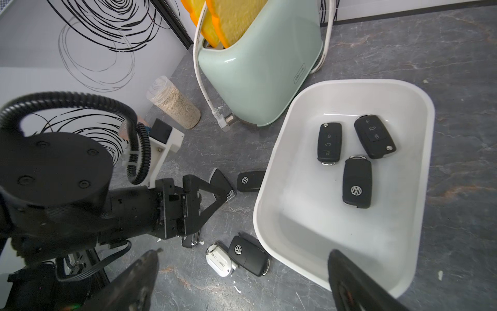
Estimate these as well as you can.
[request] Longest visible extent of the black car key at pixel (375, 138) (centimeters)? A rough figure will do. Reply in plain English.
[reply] Along its longest axis, the black car key at pixel (375, 138) measures 6 centimetres.
